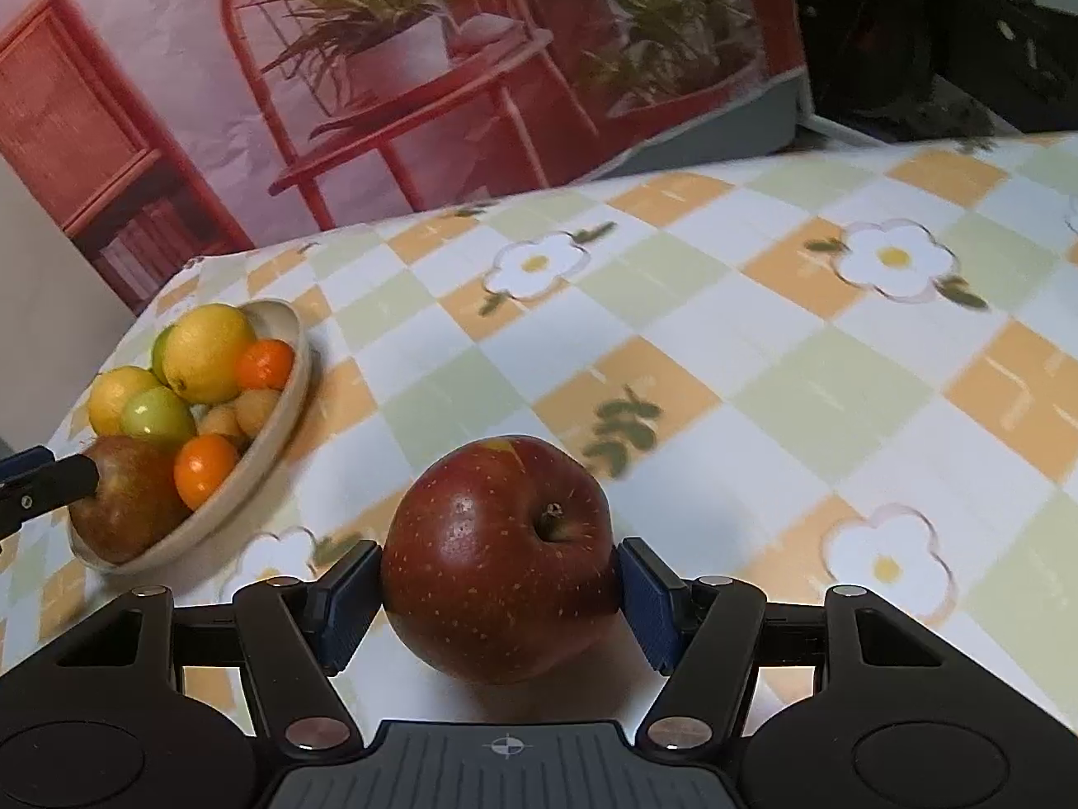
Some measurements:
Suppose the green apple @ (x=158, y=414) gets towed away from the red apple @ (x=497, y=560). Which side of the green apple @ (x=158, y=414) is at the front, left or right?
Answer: Left.
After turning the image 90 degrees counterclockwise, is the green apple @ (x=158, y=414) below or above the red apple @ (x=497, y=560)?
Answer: Below.
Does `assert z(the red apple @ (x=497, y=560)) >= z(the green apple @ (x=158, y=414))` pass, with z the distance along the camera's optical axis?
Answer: No.
